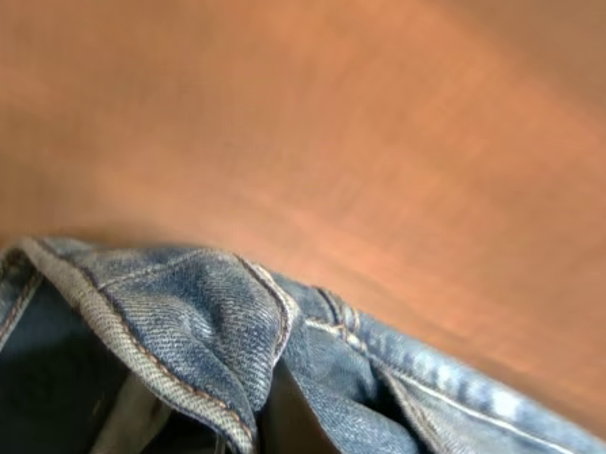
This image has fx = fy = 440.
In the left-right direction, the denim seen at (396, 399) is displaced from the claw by fifty-six millimetres to the right.
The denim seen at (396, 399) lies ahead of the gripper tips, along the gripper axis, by forty-four millimetres.
